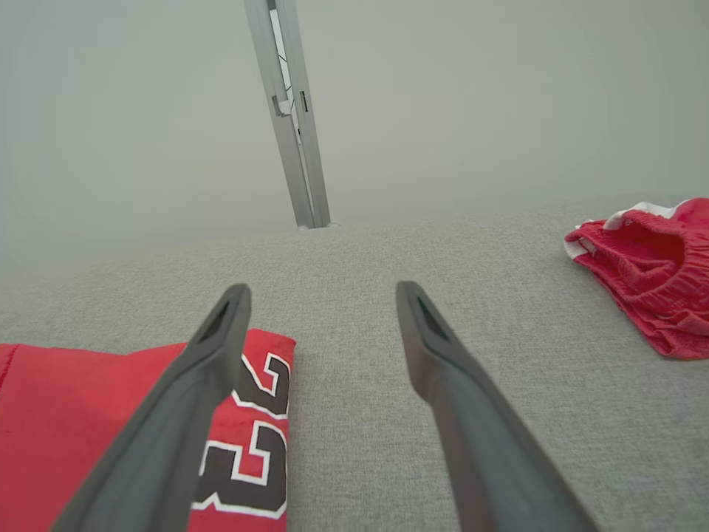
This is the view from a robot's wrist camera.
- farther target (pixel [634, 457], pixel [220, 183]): Pixel [220, 183]
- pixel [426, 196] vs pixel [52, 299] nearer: Pixel [52, 299]
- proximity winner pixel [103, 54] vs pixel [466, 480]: Pixel [466, 480]
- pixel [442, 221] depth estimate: 0.446 m
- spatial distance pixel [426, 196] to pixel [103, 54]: 0.669 m
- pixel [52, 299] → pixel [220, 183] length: 0.418 m
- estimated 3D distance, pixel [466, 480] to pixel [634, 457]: 0.184 m
